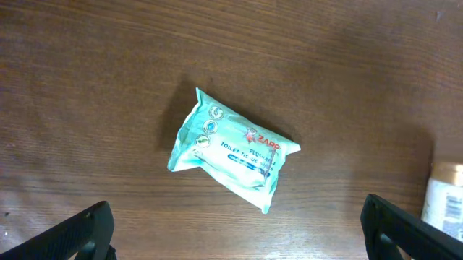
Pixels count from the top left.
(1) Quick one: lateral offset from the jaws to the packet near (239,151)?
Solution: 0.8 centimeters to the right.
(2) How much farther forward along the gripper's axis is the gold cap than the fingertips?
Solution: Roughly 19.0 centimeters.
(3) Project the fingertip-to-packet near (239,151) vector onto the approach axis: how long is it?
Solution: Roughly 12.0 centimeters.
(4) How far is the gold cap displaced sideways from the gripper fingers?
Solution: 29.4 centimeters to the right.
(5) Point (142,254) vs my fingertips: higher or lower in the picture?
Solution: Lower.
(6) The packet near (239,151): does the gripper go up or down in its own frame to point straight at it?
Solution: Down.
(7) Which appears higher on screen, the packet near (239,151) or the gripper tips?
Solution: The packet near (239,151).
